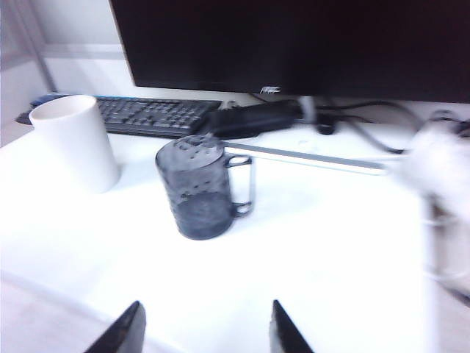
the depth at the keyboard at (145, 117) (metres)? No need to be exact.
0.68
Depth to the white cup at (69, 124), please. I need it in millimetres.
420
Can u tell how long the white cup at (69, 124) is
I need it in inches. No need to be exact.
5
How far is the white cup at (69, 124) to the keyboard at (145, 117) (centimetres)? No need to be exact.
27
